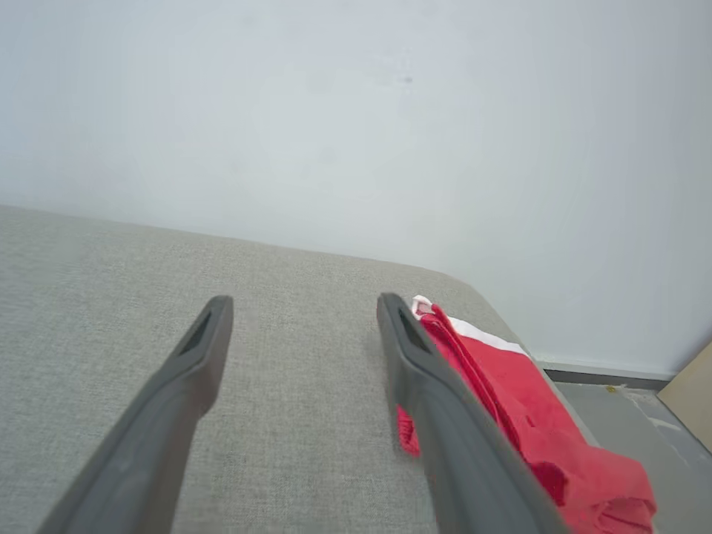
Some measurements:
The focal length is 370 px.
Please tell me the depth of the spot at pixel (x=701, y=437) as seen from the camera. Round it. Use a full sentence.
The distance between the lens and the spot at pixel (x=701, y=437) is 83 cm.
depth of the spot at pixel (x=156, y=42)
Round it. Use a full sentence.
The spot at pixel (x=156, y=42) lies at roughly 44 cm from the camera.
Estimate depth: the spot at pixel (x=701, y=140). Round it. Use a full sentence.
The picture puts the spot at pixel (x=701, y=140) at a depth of 64 cm.
